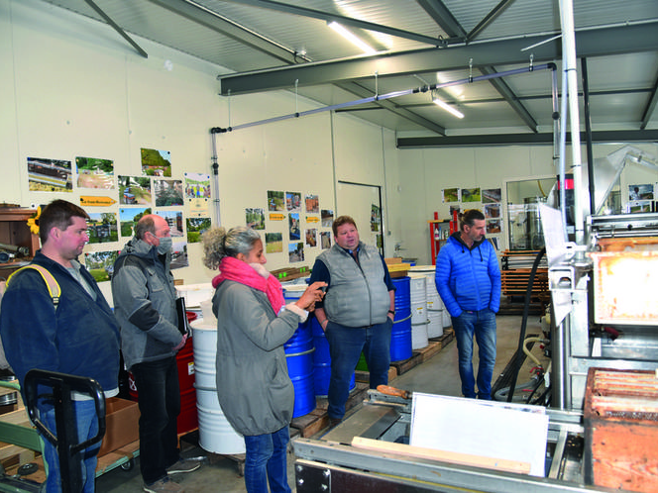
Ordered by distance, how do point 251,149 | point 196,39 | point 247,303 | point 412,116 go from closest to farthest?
point 247,303
point 196,39
point 251,149
point 412,116

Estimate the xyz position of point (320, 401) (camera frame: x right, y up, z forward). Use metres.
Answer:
(-0.07, -1.36, 4.09)

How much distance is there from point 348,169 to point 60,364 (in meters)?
7.68

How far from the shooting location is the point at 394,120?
10412mm

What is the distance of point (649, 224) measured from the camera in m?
2.37

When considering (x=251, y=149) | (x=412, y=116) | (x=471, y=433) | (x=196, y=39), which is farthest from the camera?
(x=412, y=116)

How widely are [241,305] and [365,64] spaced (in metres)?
4.47

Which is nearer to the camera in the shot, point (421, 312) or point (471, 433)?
point (471, 433)

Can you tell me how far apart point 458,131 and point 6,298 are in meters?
10.6

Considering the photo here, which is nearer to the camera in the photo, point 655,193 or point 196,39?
point 196,39

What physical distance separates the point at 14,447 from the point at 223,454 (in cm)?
146

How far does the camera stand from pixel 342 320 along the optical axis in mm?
3590

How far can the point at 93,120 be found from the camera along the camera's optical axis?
482 cm

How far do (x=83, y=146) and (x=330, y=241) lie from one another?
15.4 ft

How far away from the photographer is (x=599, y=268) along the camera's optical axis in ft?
4.34

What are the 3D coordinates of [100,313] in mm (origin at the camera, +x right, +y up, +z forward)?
(-1148, -337, 2385)

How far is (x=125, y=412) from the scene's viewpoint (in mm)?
3310

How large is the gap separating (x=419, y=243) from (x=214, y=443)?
8781 millimetres

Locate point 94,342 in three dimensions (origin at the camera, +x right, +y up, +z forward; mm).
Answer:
(-1132, -462, 2292)

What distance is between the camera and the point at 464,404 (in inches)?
60.0

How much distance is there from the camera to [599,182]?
3.05m

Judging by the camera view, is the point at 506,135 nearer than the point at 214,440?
No

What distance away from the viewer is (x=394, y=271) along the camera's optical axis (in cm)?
503
